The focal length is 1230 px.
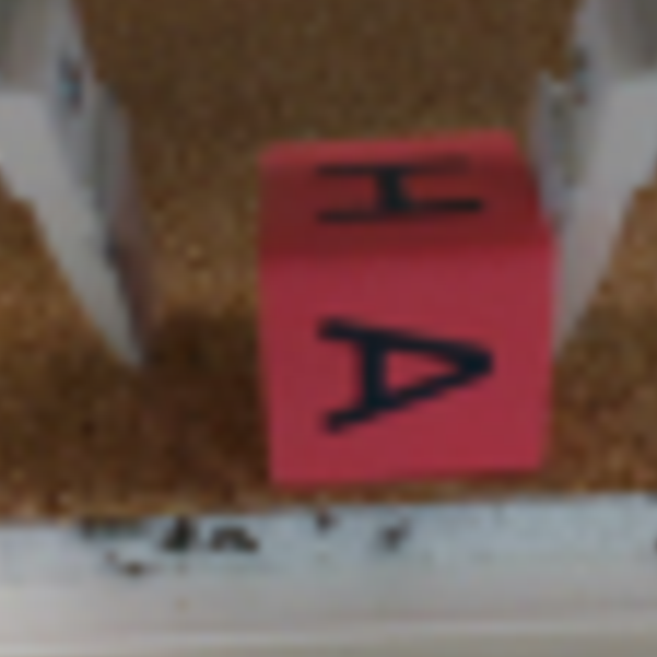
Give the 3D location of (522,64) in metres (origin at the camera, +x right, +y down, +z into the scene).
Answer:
(0.049, -0.066, 0.307)

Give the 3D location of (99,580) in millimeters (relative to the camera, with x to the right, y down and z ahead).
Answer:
(-32, 35, 175)

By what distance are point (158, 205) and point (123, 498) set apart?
0.285 ft

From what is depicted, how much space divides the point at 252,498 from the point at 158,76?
0.520ft

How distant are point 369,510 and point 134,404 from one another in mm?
42

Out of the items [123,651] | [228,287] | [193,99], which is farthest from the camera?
[193,99]

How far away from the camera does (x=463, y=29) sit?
329 mm

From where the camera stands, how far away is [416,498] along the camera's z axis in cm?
17.1

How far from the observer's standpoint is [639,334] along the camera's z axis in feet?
0.659

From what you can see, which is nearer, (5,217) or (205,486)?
(205,486)

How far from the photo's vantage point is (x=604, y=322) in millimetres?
204

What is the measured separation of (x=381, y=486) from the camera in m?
0.171

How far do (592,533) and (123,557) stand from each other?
0.214 ft

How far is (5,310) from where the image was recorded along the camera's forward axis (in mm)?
213

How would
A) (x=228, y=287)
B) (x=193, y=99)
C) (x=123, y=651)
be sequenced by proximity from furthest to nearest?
(x=193, y=99)
(x=228, y=287)
(x=123, y=651)

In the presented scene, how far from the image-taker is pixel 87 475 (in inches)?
6.97

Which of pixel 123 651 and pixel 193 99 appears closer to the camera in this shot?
pixel 123 651

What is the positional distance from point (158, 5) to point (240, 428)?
19.5 centimetres

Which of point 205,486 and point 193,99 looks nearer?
point 205,486

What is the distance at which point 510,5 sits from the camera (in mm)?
343

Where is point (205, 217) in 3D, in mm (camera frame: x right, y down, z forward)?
(-24, -22, 241)

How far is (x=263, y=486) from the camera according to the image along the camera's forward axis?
17.4 centimetres
